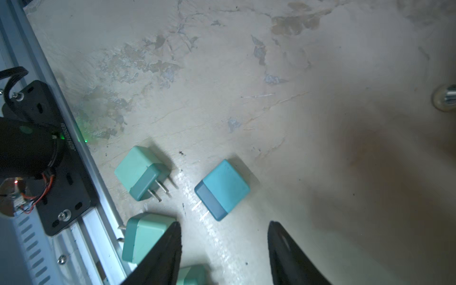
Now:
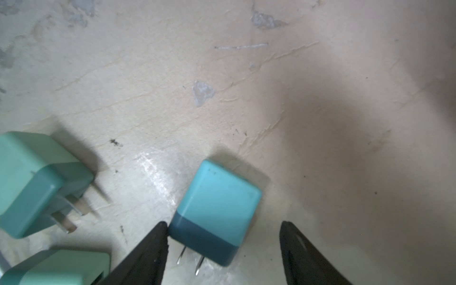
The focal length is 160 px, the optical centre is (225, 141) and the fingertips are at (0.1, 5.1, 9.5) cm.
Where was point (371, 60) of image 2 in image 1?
[348, 101]
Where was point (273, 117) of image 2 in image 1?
[277, 140]
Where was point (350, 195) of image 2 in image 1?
[333, 194]
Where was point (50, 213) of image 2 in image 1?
[150, 190]
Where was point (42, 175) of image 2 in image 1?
[151, 168]
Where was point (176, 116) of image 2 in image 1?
[217, 138]
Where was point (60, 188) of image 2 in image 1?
[157, 176]
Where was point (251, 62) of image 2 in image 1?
[263, 105]
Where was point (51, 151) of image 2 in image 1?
[151, 157]
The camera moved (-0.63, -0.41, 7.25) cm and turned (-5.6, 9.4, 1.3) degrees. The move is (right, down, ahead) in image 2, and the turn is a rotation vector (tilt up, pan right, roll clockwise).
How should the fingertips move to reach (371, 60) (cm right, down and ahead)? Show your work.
Same point in image 1: (348, 101)
Lens distortion: small
Corrected for the turn = (348, 101) rotated by (5.6, -9.4, -1.3) degrees = (312, 87)
Shift in x = 312 - 371 = -59 px
Pixels from centre = 312 - 225 = 87 px
Depth = (focal length × move right - pixels from centre × move ahead) / shift = (160 × (-0.63) - 87 × 7.25) / (-59) = (-100.8 - 630.75) / (-59) = -731.55 / (-59) = 12.4 cm
Right of the camera ≈ 11.4 cm
Down from the camera ≈ -5.9 cm
From the fingertips = (right, down, depth) - fingertips = (11.4, -5.9, 12.4) - (0.1, 5.1, 9.5) = (11.3, -11.0, 2.9) cm
Between the fingers? no
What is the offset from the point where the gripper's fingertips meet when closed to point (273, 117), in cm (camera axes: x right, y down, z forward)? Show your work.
Same point in image 1: (277, 140)
Lens distortion: small
Corrected for the turn = (277, 140) rotated by (5.6, -9.4, -1.3) degrees = (249, 124)
Shift in x = 249 - 273 = -24 px
Pixels from centre = 249 - 225 = 24 px
Depth = (focal length × move right - pixels from centre × move ahead) / shift = (160 × (-0.63) - 24 × 7.25) / (-24) = (-100.8 - 174) / (-24) = -274.8 / (-24) = 11.5 cm
Right of the camera = (x - centre x) × depth / focal length = (273 - 225) × 11.5 / 160 = 3.5 cm
Down from the camera = (y - centre y) × depth / focal length = (117 - 141) × 11.5 / 160 = -1.7 cm
From the fingertips = (right, down, depth) - fingertips = (3.5, -1.7, 11.5) - (0.1, 5.1, 9.5) = (3.4, -6.8, 2.0) cm
Between the fingers? no
